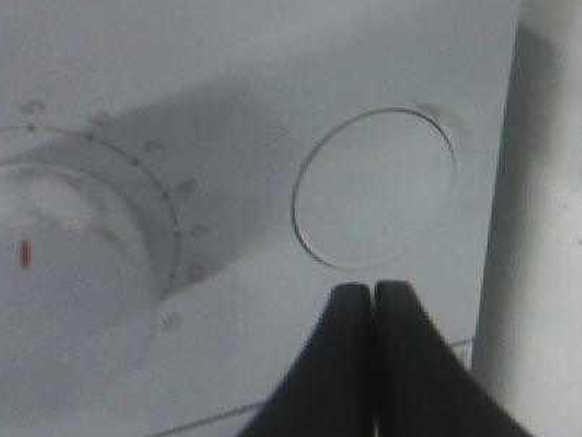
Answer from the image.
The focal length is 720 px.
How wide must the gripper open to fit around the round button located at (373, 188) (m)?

Around 0.03 m, I'd say.

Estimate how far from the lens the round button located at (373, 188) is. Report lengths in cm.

Its depth is about 14 cm.

